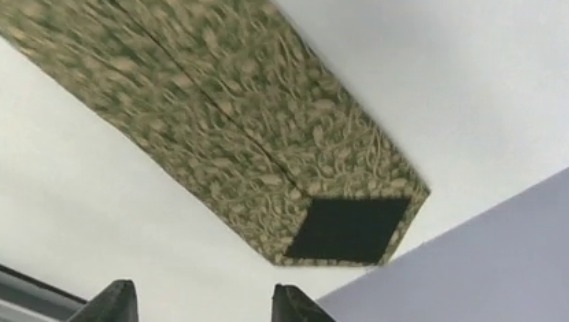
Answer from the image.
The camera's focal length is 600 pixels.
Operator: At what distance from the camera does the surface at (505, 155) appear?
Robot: 10.5 in
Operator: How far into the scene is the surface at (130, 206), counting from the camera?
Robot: 9.6 in
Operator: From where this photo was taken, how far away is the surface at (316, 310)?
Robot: 4.8 in
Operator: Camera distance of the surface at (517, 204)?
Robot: 12.4 in
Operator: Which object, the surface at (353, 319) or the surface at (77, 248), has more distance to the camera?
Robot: the surface at (353, 319)
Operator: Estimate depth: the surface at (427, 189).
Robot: 10.7 in
